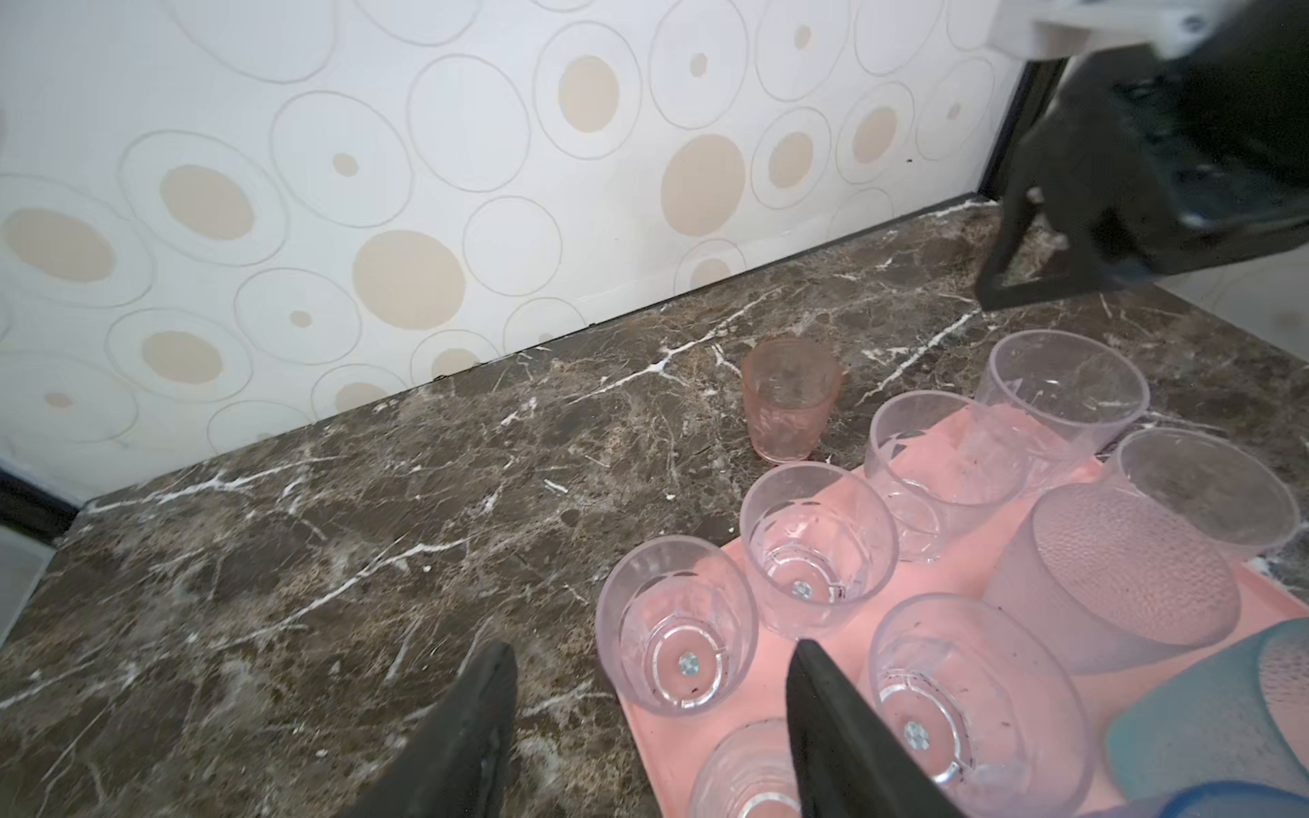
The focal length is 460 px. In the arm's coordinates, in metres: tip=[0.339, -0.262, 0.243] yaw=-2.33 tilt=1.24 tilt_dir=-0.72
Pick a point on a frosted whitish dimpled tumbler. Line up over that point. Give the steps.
Frosted whitish dimpled tumbler: pixel (675, 611)
Going straight down, the gripper lands at: (690, 810)
Offset right in the picture ≈ -0.003 m
Offset up in the picture ≈ 0.099 m
Picture right, in the arm's axes = (cos(yaw), sin(yaw)) = (cos(-2.33), sin(-2.33)) = (-0.688, -0.725)
Picture up, in the arm's axes = (-sin(yaw), cos(yaw)) = (0.725, -0.688)
Move = offset right × picture right + offset up × picture up = -0.003 × (-0.688, -0.725) + 0.099 × (0.725, -0.688) = (0.074, -0.066) m
Target = tip + move = (0.339, -0.262) + (0.074, -0.066) = (0.413, -0.328) m
Distance to move = √(0.074² + (-0.066)²) = 0.099 m
Lined up to begin with (within 0.02 m)? 0.099 ≥ 0.02, so no
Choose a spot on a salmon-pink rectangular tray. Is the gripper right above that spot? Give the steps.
Salmon-pink rectangular tray: pixel (675, 742)
Going straight down, the gripper lands at: (690, 810)
Offset right in the picture ≈ -0.007 m
Offset up in the picture ≈ 0.029 m
Picture right, in the arm's axes = (cos(yaw), sin(yaw)) = (cos(-2.33), sin(-2.33)) = (-0.688, -0.725)
Picture up, in the arm's axes = (-sin(yaw), cos(yaw)) = (0.725, -0.688)
Move = offset right × picture right + offset up × picture up = -0.007 × (-0.688, -0.725) + 0.029 × (0.725, -0.688) = (0.026, -0.015) m
Target = tip + move = (0.339, -0.262) + (0.026, -0.015) = (0.365, -0.277) m
Distance to move = √(0.026² + (-0.015)²) = 0.030 m
Lined up (within 0.02 m)? 0.030 ≥ 0.02, so no
